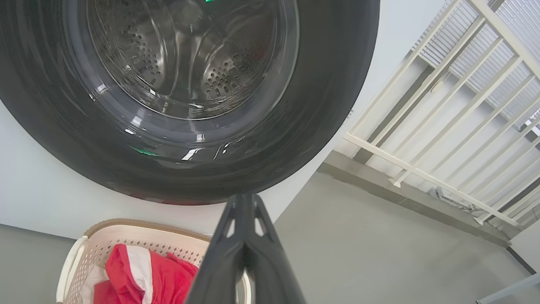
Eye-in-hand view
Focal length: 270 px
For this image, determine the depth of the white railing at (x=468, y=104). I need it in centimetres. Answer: 158.5
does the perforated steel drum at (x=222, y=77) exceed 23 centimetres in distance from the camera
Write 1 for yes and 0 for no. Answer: 1
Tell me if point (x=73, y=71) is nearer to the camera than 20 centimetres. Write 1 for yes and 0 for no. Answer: 0
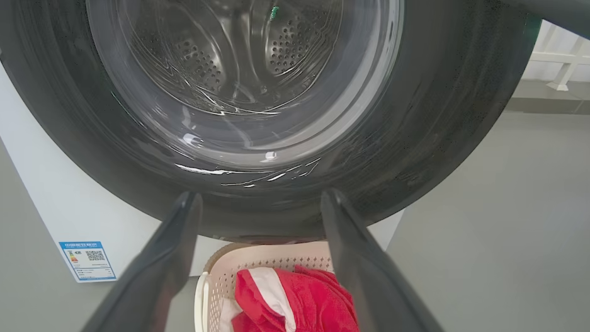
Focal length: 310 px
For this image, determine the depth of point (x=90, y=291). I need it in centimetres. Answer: 50.9
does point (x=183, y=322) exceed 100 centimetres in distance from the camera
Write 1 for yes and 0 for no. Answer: 0
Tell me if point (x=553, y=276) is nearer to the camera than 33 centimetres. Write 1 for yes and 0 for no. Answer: 0
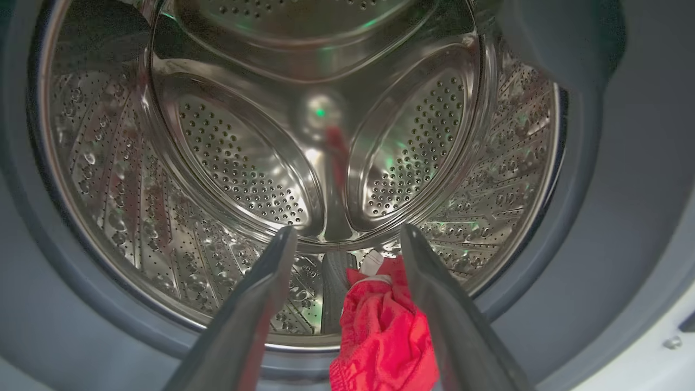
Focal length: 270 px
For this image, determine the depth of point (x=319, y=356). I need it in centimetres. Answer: 22.1
